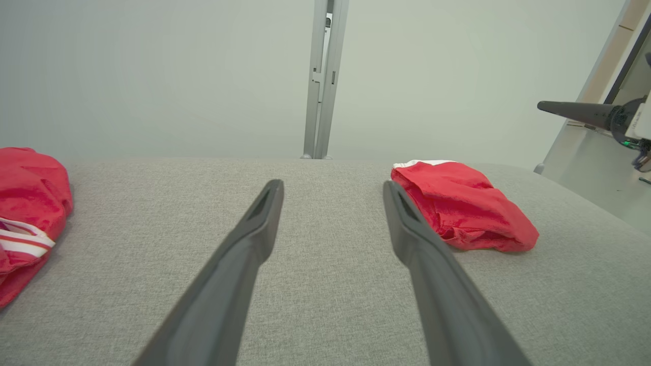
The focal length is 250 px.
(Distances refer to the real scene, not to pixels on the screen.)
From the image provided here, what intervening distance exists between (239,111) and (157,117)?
216mm

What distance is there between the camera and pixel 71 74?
577mm

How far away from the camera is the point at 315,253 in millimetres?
268

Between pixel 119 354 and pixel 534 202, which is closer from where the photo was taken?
pixel 119 354

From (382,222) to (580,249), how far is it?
0.289m

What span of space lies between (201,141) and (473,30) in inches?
33.50

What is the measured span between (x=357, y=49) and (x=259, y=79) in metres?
0.279

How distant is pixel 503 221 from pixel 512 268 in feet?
0.180

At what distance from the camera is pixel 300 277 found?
0.241 meters

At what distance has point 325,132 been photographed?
0.777m

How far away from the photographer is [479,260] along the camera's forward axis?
0.945 ft

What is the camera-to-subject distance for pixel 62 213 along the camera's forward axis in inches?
9.69

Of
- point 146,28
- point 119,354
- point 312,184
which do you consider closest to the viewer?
point 119,354

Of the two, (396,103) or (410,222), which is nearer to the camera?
(410,222)

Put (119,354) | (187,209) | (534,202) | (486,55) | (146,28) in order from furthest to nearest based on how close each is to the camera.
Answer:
1. (486,55)
2. (146,28)
3. (534,202)
4. (187,209)
5. (119,354)

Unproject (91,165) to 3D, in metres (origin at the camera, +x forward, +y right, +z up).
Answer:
(0.378, -0.368, 0.014)

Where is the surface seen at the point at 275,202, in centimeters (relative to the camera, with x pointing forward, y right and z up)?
(9.5, -1.9, -1.0)

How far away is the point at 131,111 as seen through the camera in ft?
2.117

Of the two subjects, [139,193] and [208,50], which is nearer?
[139,193]

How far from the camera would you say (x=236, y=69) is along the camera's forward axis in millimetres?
650

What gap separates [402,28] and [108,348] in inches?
31.93

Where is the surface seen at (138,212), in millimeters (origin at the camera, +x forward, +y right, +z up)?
(291, -223, -46)

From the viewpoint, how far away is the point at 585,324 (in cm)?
23.7
